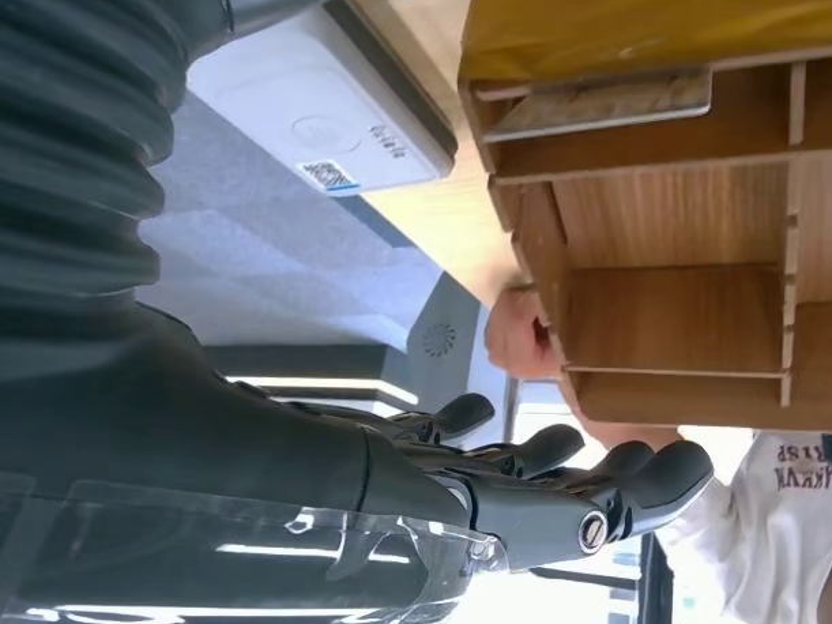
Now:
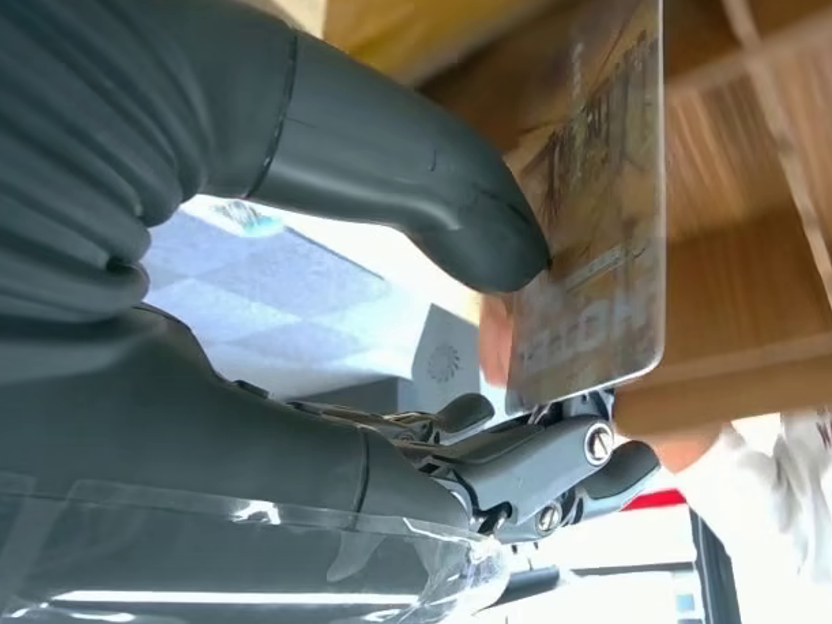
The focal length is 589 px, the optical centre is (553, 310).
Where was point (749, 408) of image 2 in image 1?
[697, 415]
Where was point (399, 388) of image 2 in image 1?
[387, 356]
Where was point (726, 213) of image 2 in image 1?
[716, 256]
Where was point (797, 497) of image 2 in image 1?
[742, 528]
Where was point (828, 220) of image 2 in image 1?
[799, 283]
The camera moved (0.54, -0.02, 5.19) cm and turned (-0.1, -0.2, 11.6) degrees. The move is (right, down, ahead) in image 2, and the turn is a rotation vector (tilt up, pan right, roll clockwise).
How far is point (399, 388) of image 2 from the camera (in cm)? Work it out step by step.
Match in image 1: (387, 356)
Lens distortion: small
Without the rotation = (387, 356) rotated by (0.1, 0.2, -11.6) degrees = (402, 387)
Shift in x = 402 - 399 = 3 px, too small to triangulate
Estimated depth ~ 297.7 cm
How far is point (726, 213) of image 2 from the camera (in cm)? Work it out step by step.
Match in image 1: (716, 256)
Lens distortion: small
Without the rotation = (716, 256) rotated by (0.1, 0.2, -11.6) degrees = (704, 223)
Shift in x = 704 - 726 = -22 px
Pixels from centre = 704 - 553 = 151 px
Depth = (focal length * move right - pixels from centre * move ahead) / shift = (589 * 0.54 - 151 * 5.19) / (-22) = (318.06 - 783.69) / (-22) = -465.63 / (-22) = 21.2 cm
